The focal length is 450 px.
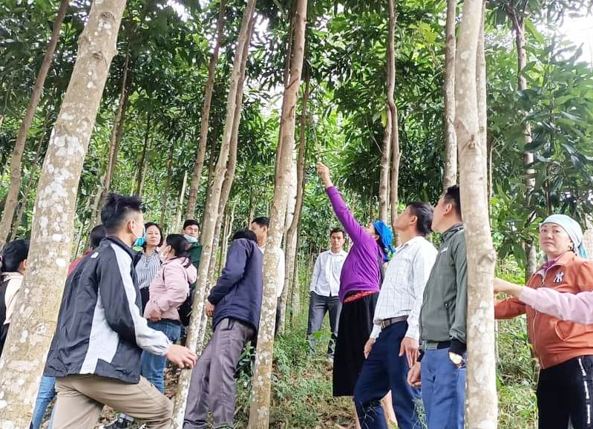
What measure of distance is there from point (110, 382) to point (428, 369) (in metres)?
1.92

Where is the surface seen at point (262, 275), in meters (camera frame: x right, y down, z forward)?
(-0.31, 0.57, 4.19)

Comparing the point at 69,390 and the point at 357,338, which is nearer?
the point at 69,390

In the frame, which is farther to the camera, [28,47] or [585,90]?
[28,47]

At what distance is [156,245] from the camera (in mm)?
5756

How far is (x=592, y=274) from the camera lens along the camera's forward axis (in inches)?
105

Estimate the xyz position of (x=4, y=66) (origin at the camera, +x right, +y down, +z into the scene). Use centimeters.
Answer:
(-391, -198, 645)

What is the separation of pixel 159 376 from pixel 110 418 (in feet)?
2.87

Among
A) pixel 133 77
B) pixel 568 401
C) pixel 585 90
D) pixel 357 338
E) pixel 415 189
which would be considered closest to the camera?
pixel 568 401

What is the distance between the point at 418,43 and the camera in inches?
282

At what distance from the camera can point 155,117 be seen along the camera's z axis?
9.18m

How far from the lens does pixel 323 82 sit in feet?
25.9

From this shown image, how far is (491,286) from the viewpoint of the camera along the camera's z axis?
1.84 meters

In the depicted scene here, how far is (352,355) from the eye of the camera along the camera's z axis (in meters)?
4.00

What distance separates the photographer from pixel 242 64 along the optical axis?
471 cm

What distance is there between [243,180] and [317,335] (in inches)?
235

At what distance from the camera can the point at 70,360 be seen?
2759 millimetres

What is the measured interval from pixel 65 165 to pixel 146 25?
537 cm

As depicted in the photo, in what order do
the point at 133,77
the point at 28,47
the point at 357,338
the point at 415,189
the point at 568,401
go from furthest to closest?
the point at 415,189, the point at 133,77, the point at 28,47, the point at 357,338, the point at 568,401

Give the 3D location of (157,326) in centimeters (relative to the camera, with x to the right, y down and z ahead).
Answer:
(-147, 119, 488)

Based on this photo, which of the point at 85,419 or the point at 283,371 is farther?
the point at 283,371

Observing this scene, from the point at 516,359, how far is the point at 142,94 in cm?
718

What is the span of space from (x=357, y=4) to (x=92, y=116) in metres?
5.14
